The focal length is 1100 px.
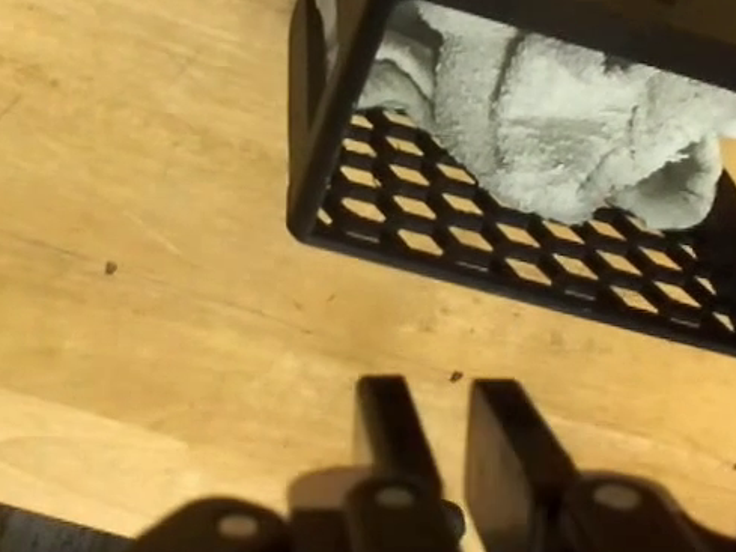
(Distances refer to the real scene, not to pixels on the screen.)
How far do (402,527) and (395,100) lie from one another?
23.2cm

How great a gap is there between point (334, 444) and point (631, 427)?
0.130 metres

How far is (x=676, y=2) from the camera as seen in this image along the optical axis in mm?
263

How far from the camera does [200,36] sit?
15.16 inches

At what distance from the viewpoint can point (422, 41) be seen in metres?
0.334

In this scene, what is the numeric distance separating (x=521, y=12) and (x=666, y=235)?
0.438ft

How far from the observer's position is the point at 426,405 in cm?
48.6

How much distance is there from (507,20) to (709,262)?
135 millimetres

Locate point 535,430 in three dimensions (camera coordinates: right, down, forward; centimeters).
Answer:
(2.2, 2.1, 15.1)

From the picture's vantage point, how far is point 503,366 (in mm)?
476

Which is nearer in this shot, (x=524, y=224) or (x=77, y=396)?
(x=524, y=224)

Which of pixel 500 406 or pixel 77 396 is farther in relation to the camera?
pixel 77 396

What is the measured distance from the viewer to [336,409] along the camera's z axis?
1.592 feet

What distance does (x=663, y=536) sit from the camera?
12.3cm

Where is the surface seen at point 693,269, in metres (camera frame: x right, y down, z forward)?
(0.094, -0.002, 0.337)

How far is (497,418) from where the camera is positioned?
0.518 ft

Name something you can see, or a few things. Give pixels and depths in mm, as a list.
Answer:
- light grey cloth (571, 122): 310 mm

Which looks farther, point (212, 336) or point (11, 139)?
point (212, 336)
